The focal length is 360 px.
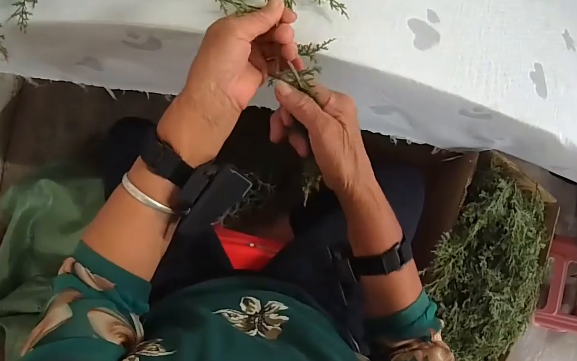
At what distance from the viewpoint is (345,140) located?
0.301 meters

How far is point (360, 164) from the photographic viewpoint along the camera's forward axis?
0.311m

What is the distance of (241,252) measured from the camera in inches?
24.34

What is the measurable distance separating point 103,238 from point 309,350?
0.682 ft

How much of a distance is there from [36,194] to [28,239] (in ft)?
0.479

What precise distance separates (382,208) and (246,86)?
162mm

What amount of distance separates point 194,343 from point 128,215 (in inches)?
5.03

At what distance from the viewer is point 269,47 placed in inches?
13.19

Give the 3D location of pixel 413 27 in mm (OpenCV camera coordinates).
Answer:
(164, -194, 414)

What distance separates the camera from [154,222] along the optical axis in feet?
0.995

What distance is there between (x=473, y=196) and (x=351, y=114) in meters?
0.496

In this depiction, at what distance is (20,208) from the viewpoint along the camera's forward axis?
0.700m

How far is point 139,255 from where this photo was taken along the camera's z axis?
30.1cm

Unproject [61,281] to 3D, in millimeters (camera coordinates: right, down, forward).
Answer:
(-203, 91, 273)

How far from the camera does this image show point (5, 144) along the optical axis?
1007 mm

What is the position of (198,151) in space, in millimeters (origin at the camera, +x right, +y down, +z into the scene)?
(-76, -25, 305)

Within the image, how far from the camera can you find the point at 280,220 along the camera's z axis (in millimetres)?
783
